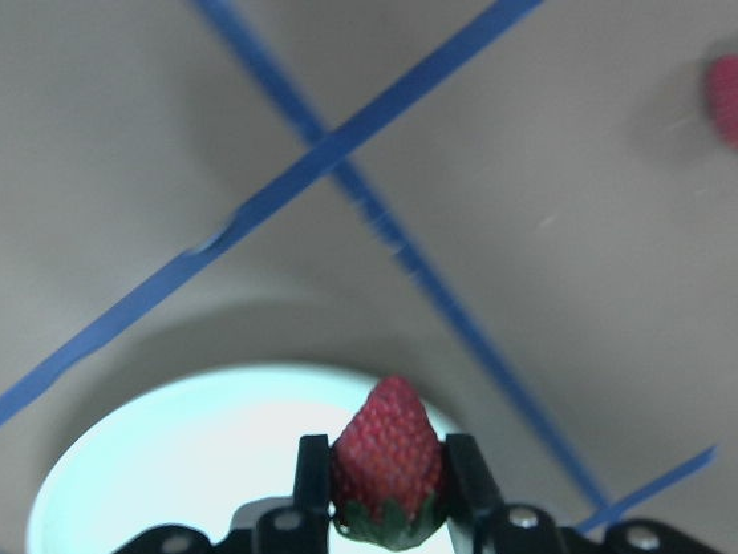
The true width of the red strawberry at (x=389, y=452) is 26 millimetres.
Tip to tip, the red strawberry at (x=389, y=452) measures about 40 millimetres.
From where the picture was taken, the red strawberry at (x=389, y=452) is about 140 millimetres away.
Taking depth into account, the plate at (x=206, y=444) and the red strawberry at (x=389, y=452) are 136 millimetres apart.
